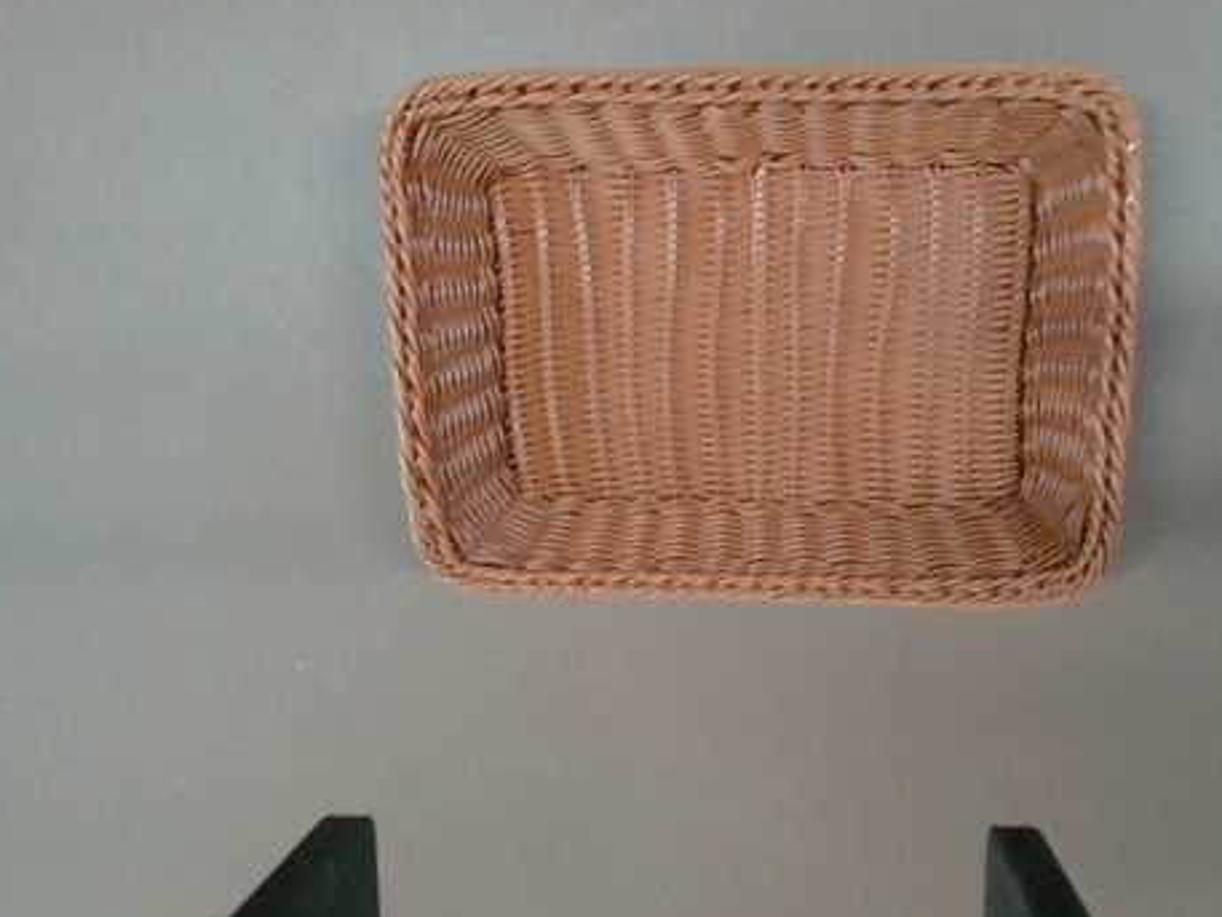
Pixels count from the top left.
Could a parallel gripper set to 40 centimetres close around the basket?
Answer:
yep
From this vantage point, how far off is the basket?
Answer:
53.4 centimetres
